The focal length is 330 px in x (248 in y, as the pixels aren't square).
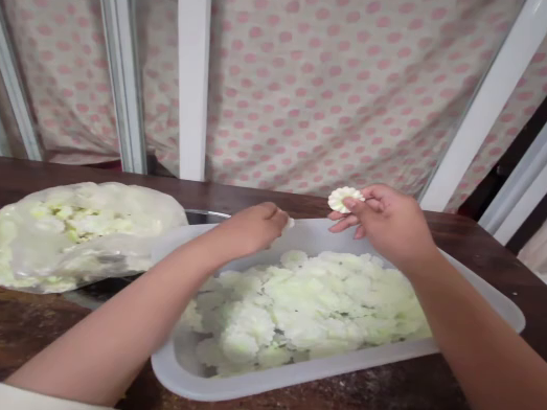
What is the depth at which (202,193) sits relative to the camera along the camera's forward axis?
2.777ft

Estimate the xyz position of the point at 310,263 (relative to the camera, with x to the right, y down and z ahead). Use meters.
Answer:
(0.053, 0.111, 0.461)

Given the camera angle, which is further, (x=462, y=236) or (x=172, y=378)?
(x=462, y=236)

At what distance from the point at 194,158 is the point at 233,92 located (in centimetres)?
21.6

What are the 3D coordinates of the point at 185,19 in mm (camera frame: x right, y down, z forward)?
(-160, -449, 619)

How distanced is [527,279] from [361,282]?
32.8 centimetres

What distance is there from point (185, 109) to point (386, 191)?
0.56 m

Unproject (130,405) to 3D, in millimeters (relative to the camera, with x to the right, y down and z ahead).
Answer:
(-119, 223, 271)

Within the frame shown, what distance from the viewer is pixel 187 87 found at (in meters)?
0.68

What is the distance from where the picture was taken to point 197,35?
63.4 centimetres

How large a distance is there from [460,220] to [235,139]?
62.7cm

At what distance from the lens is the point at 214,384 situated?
0.22 metres

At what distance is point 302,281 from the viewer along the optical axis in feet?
1.30

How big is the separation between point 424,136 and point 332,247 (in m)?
0.48

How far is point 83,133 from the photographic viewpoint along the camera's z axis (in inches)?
32.61

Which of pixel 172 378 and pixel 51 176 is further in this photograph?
pixel 51 176

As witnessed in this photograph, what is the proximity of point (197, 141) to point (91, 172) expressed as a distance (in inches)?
12.04

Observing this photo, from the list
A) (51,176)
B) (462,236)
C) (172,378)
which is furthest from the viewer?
(51,176)

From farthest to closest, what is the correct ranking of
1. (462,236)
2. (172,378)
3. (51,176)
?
1. (51,176)
2. (462,236)
3. (172,378)

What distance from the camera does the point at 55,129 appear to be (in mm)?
848

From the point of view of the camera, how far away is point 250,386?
219 mm

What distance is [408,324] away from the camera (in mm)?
348
